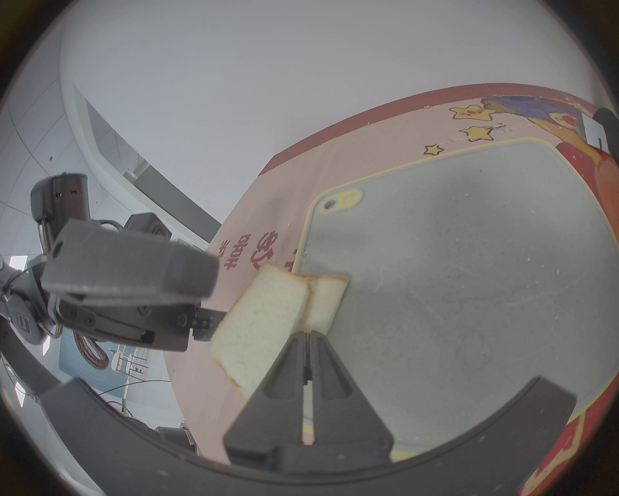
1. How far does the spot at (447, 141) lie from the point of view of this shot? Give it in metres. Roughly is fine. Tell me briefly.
The spot at (447, 141) sits about 0.12 m away.
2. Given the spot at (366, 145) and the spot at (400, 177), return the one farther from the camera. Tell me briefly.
The spot at (366, 145) is further away.
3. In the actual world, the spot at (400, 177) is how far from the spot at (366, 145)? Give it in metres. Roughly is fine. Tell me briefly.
They're about 0.11 m apart.
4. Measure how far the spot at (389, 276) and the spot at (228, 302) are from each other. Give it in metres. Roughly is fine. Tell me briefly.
0.17 m
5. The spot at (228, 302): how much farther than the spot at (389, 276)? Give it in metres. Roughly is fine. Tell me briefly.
Roughly 0.09 m farther from the camera.
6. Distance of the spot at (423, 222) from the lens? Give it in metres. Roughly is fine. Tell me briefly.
0.09 m.
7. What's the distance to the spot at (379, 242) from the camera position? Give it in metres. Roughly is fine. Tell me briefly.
Close to 0.11 m.
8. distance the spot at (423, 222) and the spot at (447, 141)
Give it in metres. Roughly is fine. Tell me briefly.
That's roughly 0.11 m.
